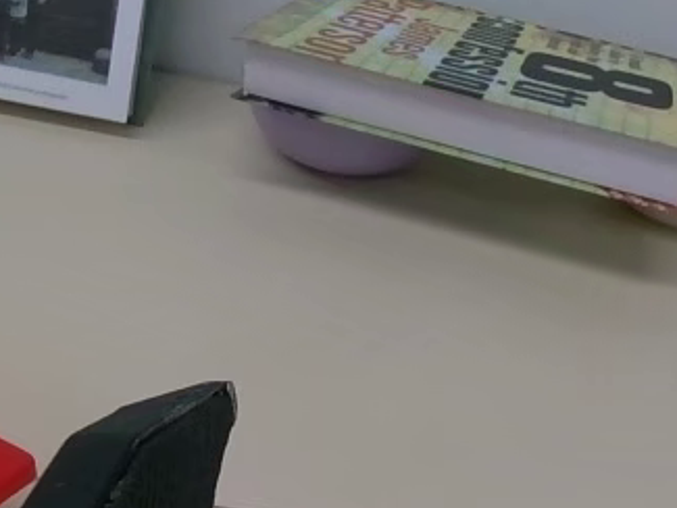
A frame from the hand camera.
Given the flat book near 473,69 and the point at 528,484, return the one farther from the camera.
the flat book near 473,69
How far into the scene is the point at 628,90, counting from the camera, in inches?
19.1 inches
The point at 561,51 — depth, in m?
0.538 metres
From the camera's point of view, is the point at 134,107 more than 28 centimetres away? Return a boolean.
true
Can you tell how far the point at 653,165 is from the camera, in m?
0.426 metres
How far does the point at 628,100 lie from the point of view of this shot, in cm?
47.1 centimetres
